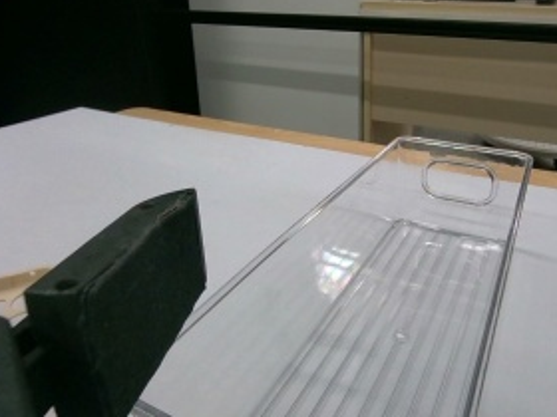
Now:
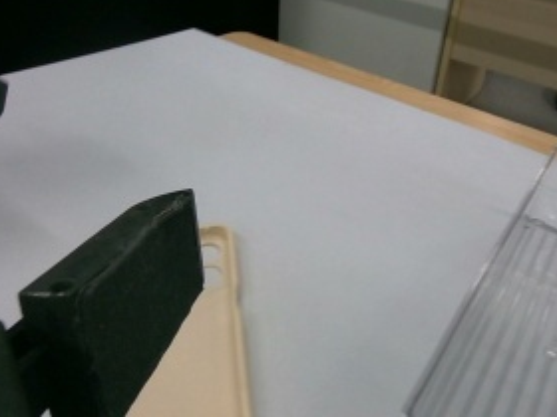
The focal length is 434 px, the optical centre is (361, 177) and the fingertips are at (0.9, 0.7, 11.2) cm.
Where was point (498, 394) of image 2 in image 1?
[335, 380]
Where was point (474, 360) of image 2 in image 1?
[314, 355]
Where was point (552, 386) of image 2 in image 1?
[396, 365]
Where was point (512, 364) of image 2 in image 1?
[355, 350]
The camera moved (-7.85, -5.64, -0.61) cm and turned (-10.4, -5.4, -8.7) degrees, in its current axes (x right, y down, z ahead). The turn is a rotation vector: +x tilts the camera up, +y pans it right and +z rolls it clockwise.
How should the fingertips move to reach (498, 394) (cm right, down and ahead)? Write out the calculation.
Same point in image 1: (335, 380)
Lens distortion: small
Without the rotation = (335, 380) rotated by (10.4, 5.4, 8.7) degrees = (354, 288)
Shift in x = 354 - 498 = -144 px
Pixels from centre = 354 - 361 = -7 px
Depth = (focal length * move right - pixels from centre * move ahead) / shift = (434 * (-7.85) - (-7) * (-0.61)) / (-144) = (-3406.9 - 4.27) / (-144) = -3411.17 / (-144) = 23.7 cm
Right of the camera = (x - centre x) * depth / focal length = (498 - 361) * 23.7 / 434 = 7.5 cm
Down from the camera = (y - centre y) * depth / focal length = (394 - 177) * 23.7 / 434 = 11.8 cm
From the fingertips = (right, down, depth) - fingertips = (7.5, 11.8, 23.7) - (0.9, 0.7, 11.2) = (6.6, 11.1, 12.5) cm
Would the fingertips close on that exact spot? no
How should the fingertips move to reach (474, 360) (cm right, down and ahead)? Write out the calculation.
Same point in image 1: (314, 355)
Lens distortion: small
Without the rotation = (314, 355) rotated by (10.4, 5.4, 8.7) degrees = (337, 262)
Shift in x = 337 - 474 = -137 px
Pixels from centre = 337 - 361 = -24 px
Depth = (focal length * move right - pixels from centre * move ahead) / shift = (434 * (-7.85) - (-24) * (-0.61)) / (-137) = (-3406.9 - 14.64) / (-137) = -3421.54 / (-137) = 25.0 cm
Right of the camera = (x - centre x) * depth / focal length = (474 - 361) * 25.0 / 434 = 6.5 cm
Down from the camera = (y - centre y) * depth / focal length = (360 - 177) * 25.0 / 434 = 10.5 cm
From the fingertips = (right, down, depth) - fingertips = (6.5, 10.5, 25.0) - (0.9, 0.7, 11.2) = (5.6, 9.8, 13.8) cm
Would the fingertips close on that exact spot? no
